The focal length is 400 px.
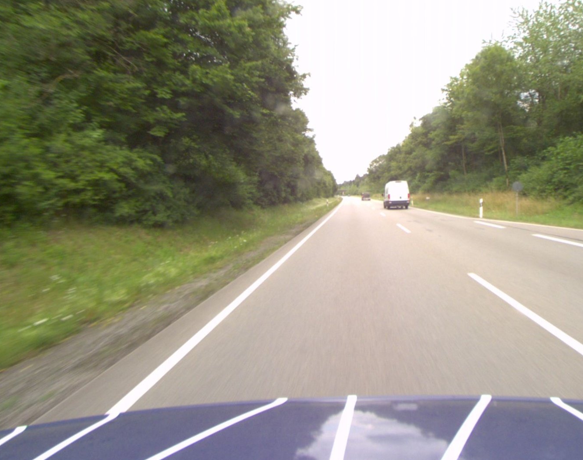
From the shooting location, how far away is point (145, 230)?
14.2m

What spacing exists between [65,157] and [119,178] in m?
2.02

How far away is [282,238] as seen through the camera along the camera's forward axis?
53.2 feet

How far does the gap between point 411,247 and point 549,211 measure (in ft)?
49.4

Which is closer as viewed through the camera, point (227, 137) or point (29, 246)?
point (29, 246)

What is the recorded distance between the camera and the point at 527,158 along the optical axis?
97.4 feet

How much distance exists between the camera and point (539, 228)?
1474 centimetres

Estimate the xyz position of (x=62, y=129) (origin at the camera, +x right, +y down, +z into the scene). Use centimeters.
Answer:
(-586, -270, 1134)

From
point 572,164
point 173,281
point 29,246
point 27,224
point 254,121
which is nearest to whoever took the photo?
point 173,281

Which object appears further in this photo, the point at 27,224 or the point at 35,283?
the point at 27,224

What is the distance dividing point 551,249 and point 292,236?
9.64 metres

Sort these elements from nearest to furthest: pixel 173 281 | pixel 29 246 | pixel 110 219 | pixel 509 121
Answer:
pixel 173 281 → pixel 29 246 → pixel 110 219 → pixel 509 121

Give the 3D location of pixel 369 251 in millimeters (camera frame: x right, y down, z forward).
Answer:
(2271, 604, 10940)

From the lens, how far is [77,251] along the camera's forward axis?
10508 millimetres

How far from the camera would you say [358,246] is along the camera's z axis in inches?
479

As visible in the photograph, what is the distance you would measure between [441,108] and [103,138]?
41.2m

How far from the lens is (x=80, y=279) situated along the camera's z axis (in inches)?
363

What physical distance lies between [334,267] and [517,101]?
1345 inches

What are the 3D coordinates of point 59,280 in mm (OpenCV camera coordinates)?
(-4373, 930, 8623)

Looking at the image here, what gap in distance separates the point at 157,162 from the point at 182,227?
4.03m

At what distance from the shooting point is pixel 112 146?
13.3m

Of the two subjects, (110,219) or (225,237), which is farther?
(225,237)

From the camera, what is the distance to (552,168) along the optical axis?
887 inches
